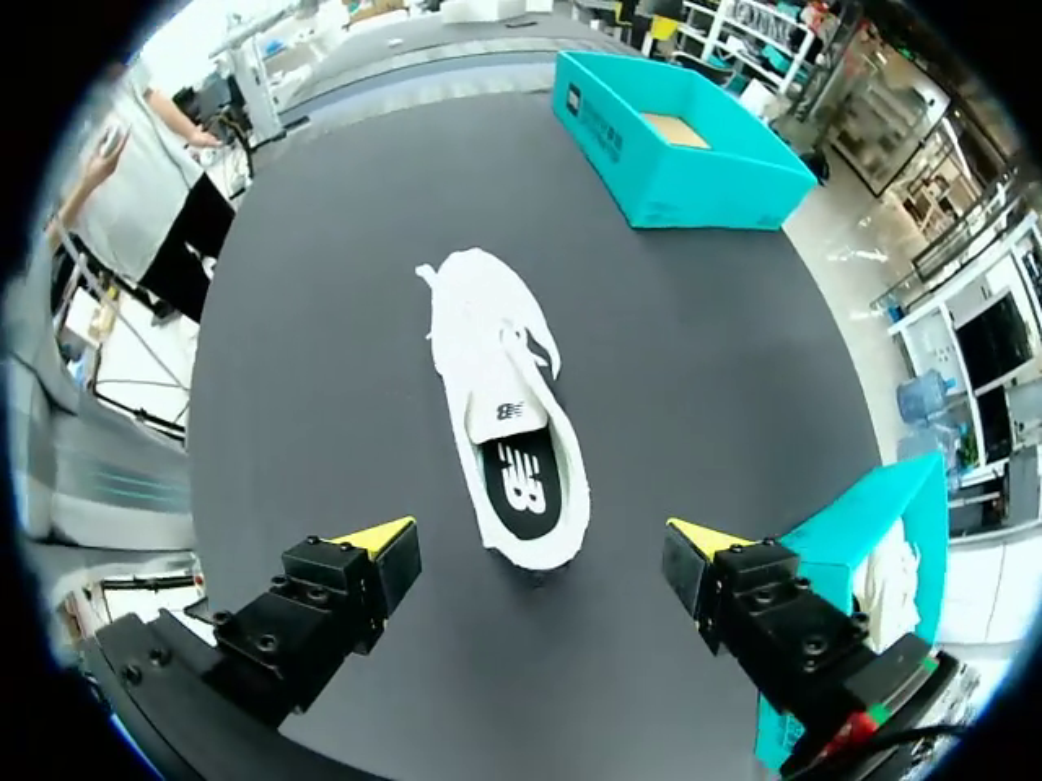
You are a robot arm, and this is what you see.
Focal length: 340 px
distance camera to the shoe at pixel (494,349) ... 247 millimeters
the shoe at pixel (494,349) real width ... 73 millimeters
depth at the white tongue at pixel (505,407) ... 233 millimeters
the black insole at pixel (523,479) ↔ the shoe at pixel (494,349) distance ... 103 millimeters
